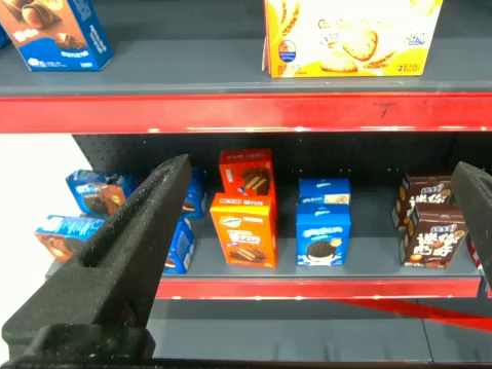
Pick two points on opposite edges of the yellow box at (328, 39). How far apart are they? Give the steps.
Actual size ≈ 16.6 cm
Endpoints: (266, 39), (430, 39)
Apparent size = 430 - 266 = 164 px
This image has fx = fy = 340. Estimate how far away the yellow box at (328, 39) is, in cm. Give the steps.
Distance from the camera = focal length · actual size / apparent size = 340 · 16.6 / 164 = 34.4 cm
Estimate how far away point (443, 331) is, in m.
0.972
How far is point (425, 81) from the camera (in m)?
0.363
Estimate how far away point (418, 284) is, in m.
0.665
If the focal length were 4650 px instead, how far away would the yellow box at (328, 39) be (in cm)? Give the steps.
Distance from the camera = focal length · actual size / apparent size = 4650 · 16.6 / 164 = 470.7 cm
